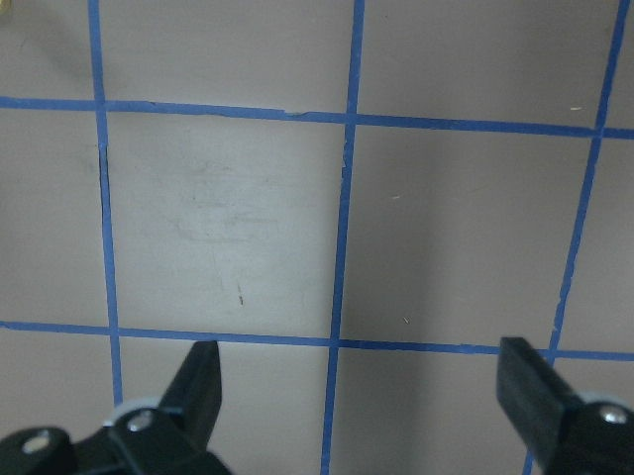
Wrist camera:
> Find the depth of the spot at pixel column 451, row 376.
about 20 in
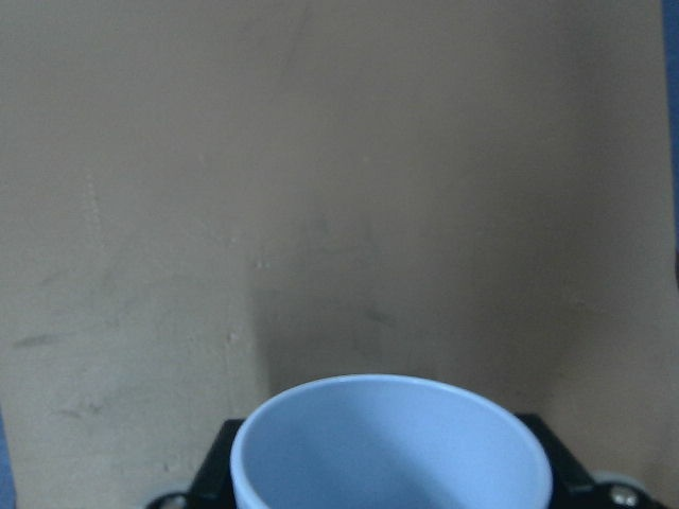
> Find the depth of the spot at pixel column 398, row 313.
about 6 in
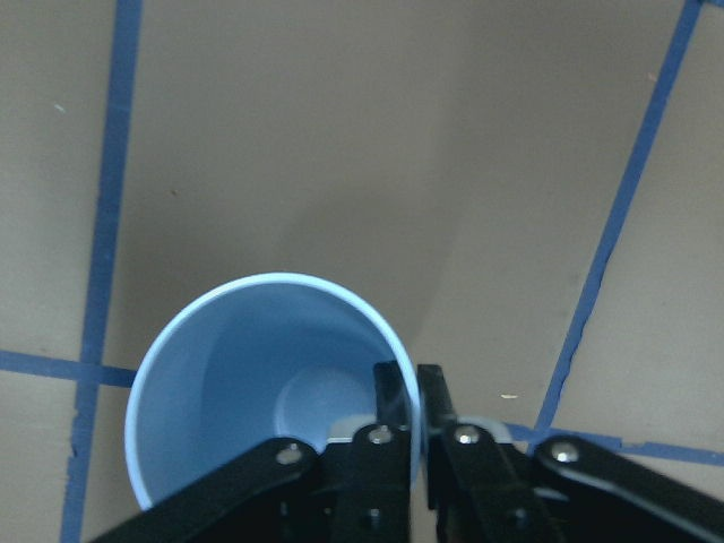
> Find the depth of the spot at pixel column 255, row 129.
about 9 in
